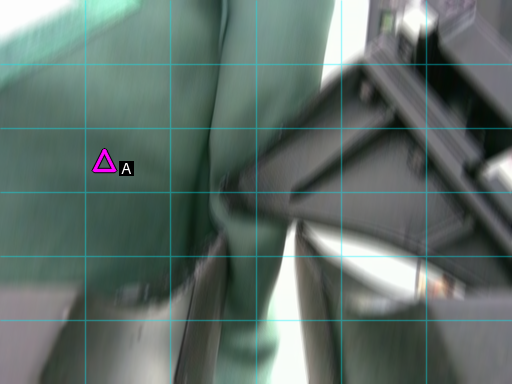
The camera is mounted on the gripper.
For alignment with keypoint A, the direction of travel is left.
